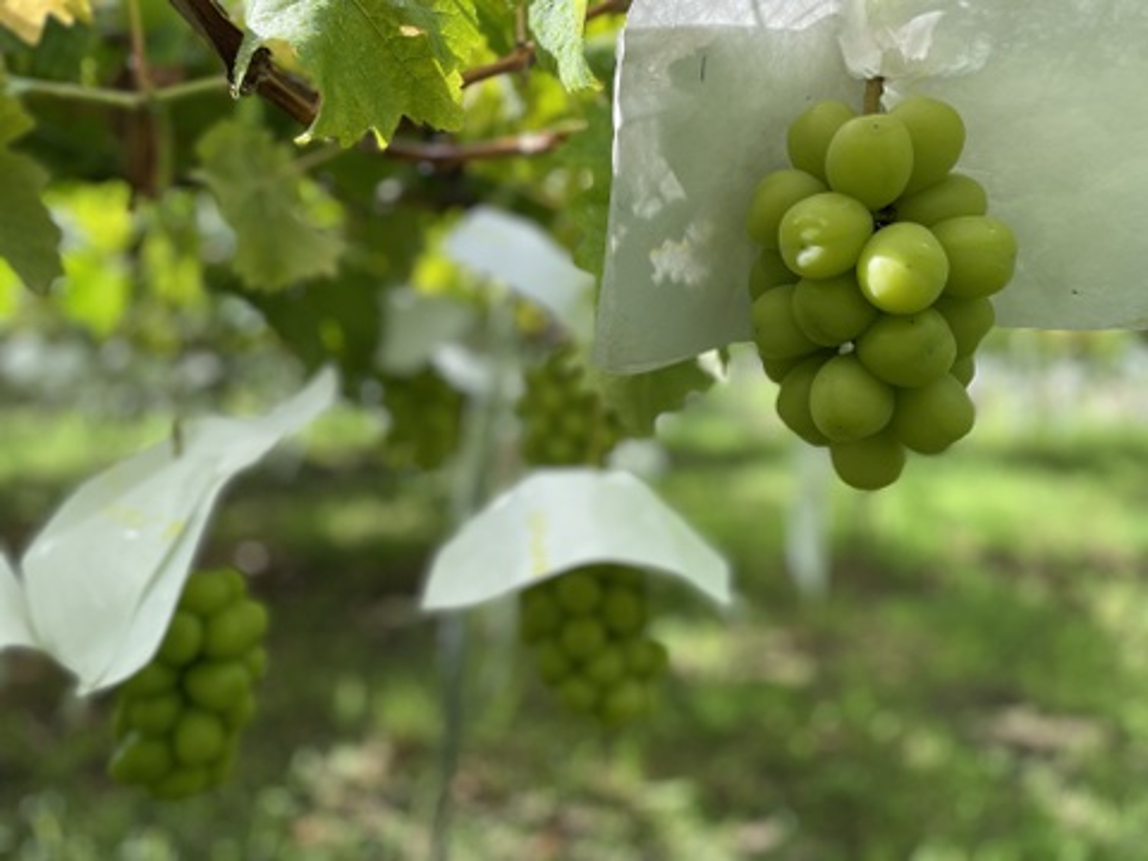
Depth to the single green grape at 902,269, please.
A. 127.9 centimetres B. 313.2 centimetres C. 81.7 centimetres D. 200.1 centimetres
C.
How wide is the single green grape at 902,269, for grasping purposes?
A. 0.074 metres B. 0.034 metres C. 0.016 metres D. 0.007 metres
B.
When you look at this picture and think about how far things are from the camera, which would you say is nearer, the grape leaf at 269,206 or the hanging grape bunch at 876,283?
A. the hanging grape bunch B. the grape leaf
A.
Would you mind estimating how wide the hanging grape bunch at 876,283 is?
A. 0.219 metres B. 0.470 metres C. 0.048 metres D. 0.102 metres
D.
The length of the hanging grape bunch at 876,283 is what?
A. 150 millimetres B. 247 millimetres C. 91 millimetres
A.
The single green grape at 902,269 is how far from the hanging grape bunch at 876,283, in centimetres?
1.2 centimetres
